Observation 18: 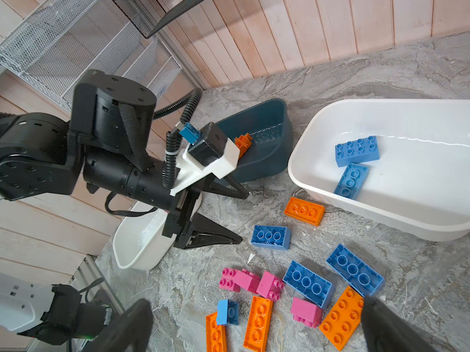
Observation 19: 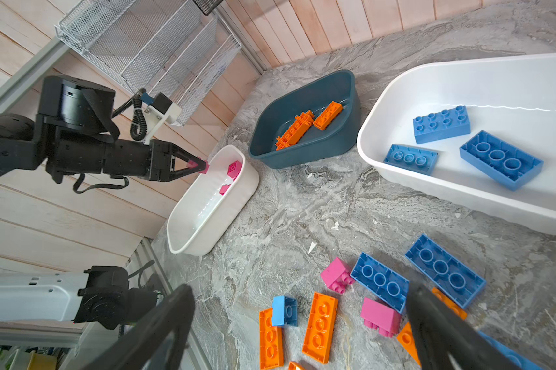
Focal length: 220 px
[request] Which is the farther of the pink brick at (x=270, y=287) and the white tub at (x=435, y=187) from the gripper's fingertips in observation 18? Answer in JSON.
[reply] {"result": "white tub"}
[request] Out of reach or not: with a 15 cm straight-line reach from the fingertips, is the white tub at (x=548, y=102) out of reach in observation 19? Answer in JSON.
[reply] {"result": true}
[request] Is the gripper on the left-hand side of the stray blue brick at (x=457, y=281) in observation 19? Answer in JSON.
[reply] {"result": true}
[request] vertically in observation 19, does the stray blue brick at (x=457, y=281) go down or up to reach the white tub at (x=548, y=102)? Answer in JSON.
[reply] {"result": "up"}
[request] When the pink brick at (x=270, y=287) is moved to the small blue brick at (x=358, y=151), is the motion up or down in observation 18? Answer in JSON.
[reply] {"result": "up"}
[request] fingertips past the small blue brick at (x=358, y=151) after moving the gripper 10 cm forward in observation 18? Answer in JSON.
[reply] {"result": false}
